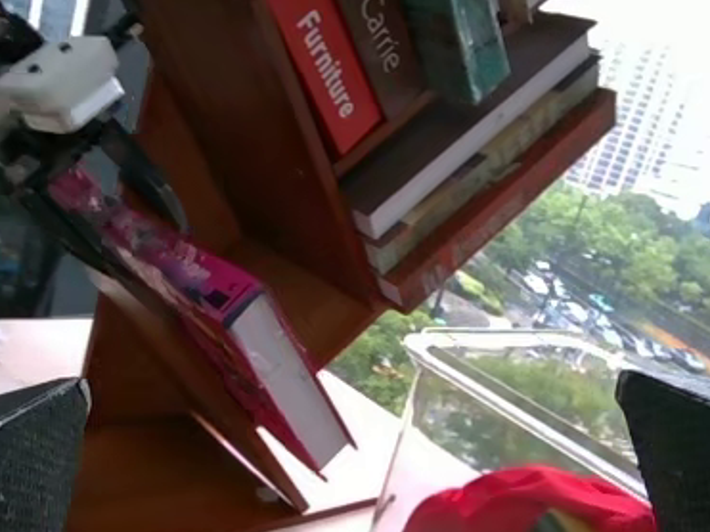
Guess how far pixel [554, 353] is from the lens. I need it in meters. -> 0.58 m
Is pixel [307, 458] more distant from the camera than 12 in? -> Yes
